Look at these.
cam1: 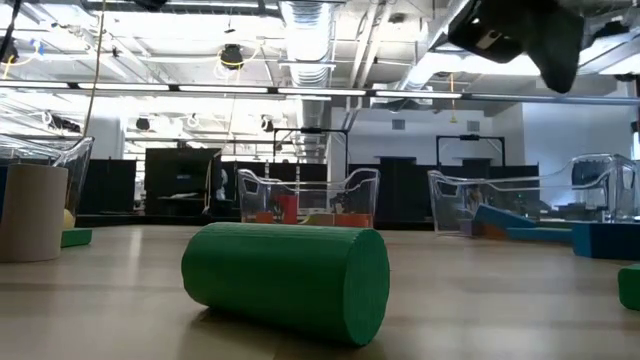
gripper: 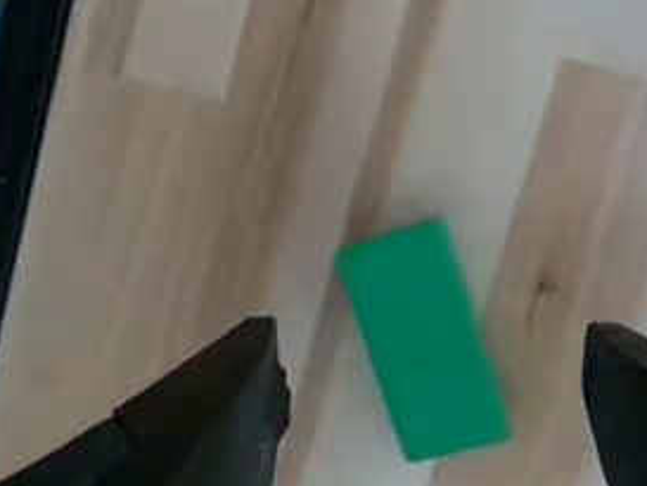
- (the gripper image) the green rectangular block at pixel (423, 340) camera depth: 0.20m.
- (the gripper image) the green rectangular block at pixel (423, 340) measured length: 0.06m.
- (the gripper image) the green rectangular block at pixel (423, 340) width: 0.03m.
